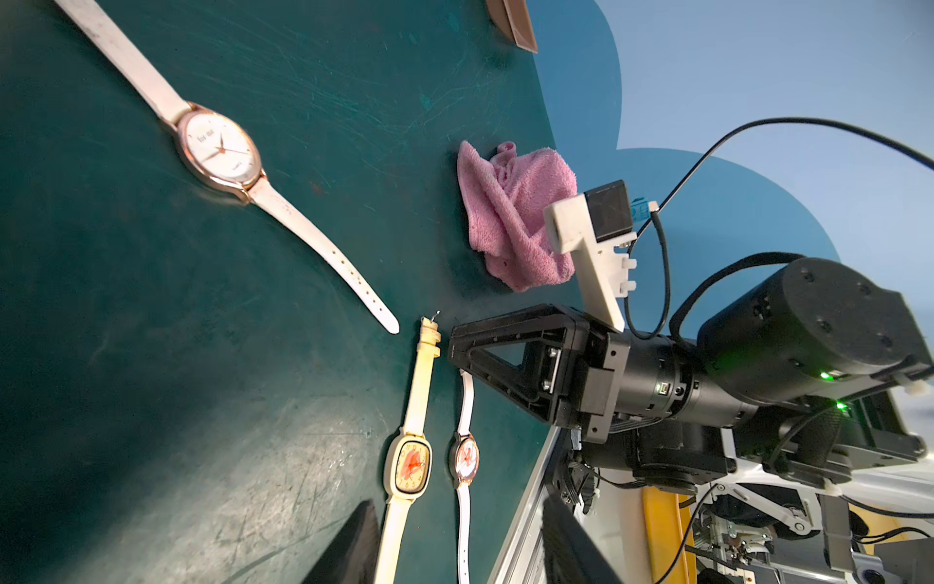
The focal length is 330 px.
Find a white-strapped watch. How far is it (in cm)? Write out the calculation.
Location: (219, 153)
Endpoints: (208, 185), (252, 140)
Span in the image = sqrt((252 - 208)**2 + (185 - 140)**2) = 63 px
Actual span ~ 2.7 cm
Depth = focal length * actual span / span in the image = 330 * 2.7 / 63 = 14.1 cm
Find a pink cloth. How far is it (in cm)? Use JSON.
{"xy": [513, 220], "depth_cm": 27.5}
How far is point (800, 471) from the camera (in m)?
0.211
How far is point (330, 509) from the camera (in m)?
0.163
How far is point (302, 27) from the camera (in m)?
0.182
